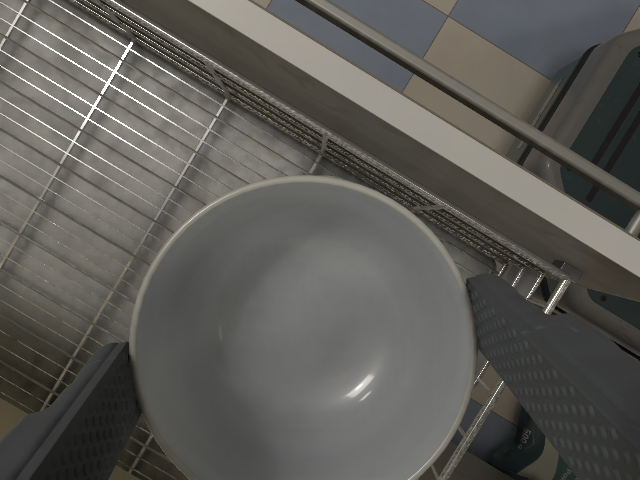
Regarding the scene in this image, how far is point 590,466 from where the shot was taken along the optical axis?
0.12m

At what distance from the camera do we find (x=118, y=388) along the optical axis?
0.606 ft

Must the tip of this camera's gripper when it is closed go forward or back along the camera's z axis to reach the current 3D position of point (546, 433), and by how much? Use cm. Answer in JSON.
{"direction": "back", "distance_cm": 5.8}

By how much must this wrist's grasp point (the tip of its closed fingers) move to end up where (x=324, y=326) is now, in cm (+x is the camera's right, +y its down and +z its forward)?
(0.7, 0.0, 4.1)

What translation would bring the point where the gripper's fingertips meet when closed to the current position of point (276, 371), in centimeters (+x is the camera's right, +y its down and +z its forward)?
(-1.2, 1.8, 4.0)

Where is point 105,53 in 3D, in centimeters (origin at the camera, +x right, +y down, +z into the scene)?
(-20.3, -17.7, 58.1)

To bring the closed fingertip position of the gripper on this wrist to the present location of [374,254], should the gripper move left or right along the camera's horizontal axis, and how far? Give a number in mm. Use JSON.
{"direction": "right", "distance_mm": 26}

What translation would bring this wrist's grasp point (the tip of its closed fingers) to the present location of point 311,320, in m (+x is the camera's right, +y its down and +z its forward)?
(0.002, -0.002, 0.041)

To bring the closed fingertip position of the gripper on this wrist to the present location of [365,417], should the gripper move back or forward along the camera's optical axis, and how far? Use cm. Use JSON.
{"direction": "forward", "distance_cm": 3.1}

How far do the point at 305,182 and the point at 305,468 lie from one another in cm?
10.4

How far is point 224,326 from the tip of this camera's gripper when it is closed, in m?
0.05

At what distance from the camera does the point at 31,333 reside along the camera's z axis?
574 millimetres

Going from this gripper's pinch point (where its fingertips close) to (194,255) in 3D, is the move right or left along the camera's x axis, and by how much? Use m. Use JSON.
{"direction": "left", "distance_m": 0.039}

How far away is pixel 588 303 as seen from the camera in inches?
36.40

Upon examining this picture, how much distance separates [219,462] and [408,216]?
0.347 ft

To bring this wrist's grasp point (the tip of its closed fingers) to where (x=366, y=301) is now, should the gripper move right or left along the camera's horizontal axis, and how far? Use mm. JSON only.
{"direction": "right", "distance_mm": 24}

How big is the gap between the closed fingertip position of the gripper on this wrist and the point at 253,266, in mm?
48

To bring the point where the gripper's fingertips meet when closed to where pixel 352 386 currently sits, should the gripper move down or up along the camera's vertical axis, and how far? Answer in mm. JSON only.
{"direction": "down", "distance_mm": 24}

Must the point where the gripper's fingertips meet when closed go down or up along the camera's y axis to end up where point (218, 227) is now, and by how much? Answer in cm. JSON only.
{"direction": "up", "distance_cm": 3.9}

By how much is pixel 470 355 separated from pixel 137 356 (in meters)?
0.11
